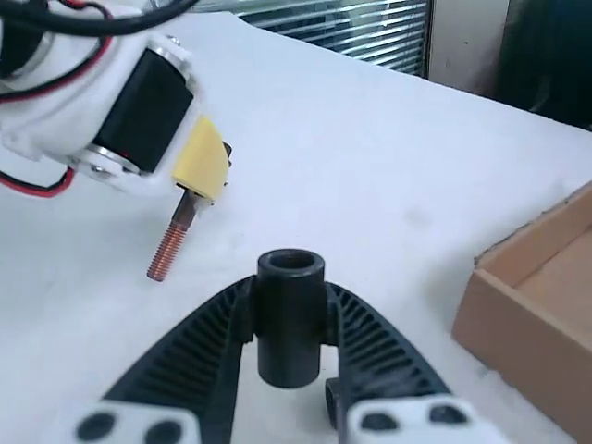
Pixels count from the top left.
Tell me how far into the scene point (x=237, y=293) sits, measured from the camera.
~117 millimeters.
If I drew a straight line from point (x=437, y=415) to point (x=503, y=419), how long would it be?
~108 millimeters.
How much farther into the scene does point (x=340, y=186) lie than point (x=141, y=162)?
~148 millimeters.
